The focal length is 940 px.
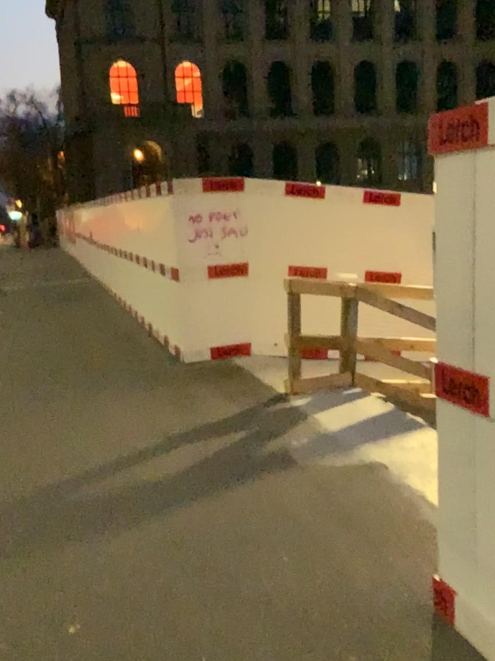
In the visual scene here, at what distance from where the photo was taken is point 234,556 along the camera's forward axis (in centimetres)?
471

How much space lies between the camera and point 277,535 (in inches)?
194

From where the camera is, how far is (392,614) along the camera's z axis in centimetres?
398

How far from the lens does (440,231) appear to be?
3582 millimetres

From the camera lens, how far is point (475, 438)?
357 cm

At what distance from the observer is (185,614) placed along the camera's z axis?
4134 mm

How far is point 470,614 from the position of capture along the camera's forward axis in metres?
3.60

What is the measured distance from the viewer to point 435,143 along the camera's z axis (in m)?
3.50

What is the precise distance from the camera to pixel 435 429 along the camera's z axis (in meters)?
3.81
